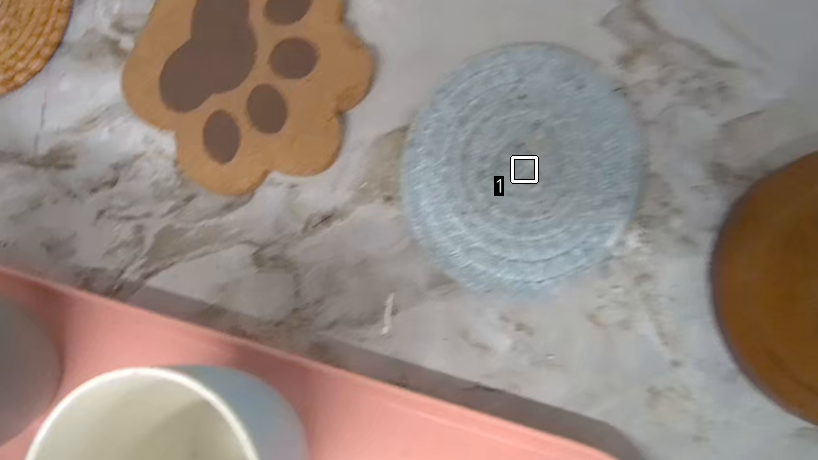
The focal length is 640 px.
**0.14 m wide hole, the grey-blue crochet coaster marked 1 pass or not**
yes

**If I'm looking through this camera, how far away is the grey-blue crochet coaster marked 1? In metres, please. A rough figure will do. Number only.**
0.28

